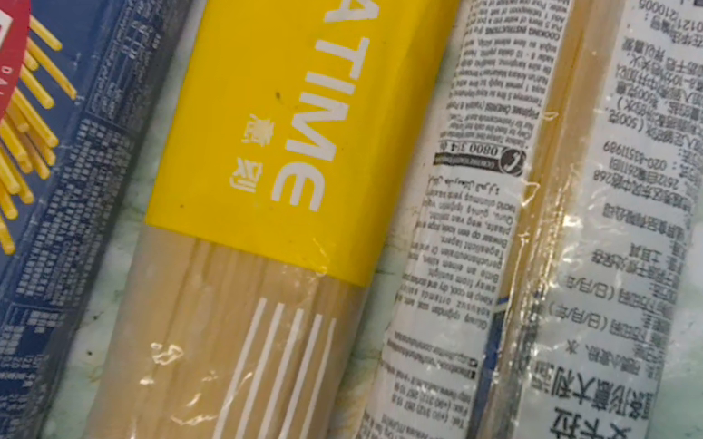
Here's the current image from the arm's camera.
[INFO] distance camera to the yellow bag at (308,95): 0.190 m
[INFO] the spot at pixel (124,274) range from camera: 0.239 m
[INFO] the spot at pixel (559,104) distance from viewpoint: 0.158 m
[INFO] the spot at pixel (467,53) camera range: 0.177 m
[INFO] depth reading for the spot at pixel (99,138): 0.218 m
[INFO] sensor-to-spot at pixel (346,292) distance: 0.185 m
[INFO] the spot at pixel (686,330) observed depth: 0.167 m
